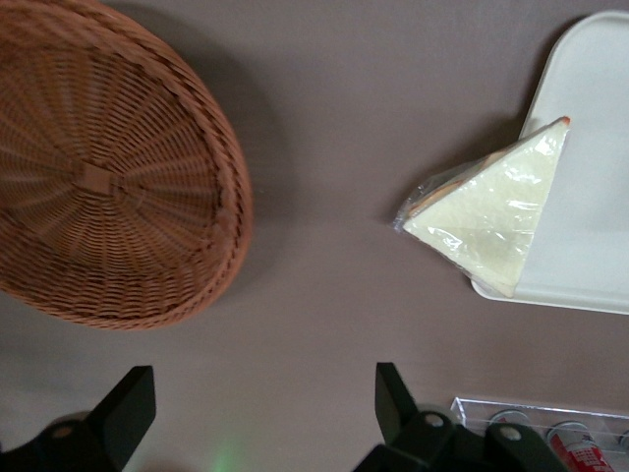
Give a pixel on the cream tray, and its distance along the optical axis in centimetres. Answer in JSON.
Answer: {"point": [590, 117], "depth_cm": 32.5}
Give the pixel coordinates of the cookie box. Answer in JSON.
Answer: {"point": null}
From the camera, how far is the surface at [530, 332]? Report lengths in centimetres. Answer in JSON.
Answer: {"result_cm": 44.2}
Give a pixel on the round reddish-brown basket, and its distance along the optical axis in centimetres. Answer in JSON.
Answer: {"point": [97, 187], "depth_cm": 35.3}
